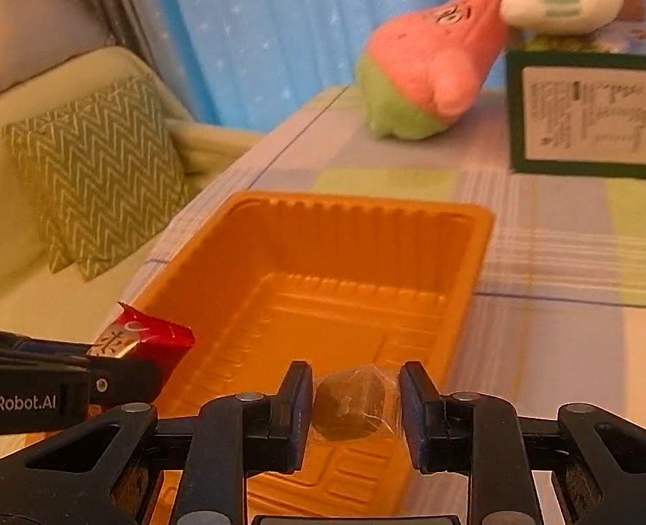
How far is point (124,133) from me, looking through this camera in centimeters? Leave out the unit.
114.9
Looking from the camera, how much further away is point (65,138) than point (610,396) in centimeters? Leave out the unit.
78.2
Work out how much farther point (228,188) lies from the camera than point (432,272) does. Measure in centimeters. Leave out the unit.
20.6
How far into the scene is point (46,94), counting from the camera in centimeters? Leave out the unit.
112.6
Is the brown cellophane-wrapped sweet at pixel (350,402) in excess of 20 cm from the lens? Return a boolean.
false
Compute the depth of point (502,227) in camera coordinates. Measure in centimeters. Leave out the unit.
42.5
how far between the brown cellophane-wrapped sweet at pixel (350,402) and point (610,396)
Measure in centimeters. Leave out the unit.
22.5
